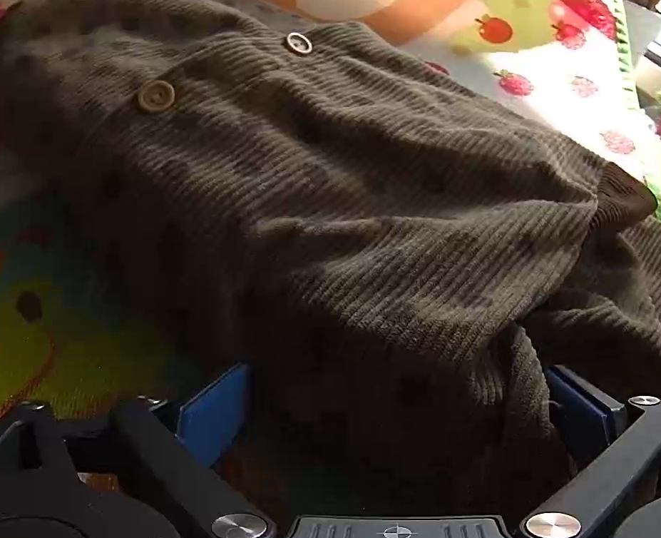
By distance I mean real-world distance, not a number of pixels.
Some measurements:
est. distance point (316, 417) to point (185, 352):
5 centimeters.
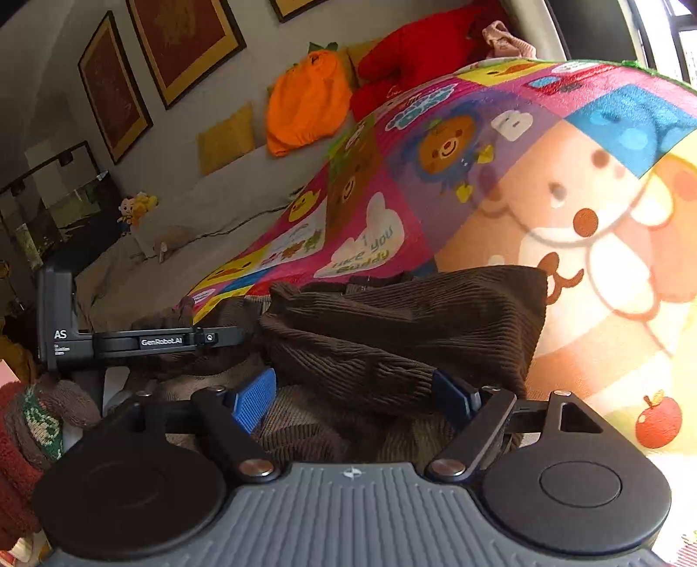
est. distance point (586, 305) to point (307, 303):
20 centimeters.
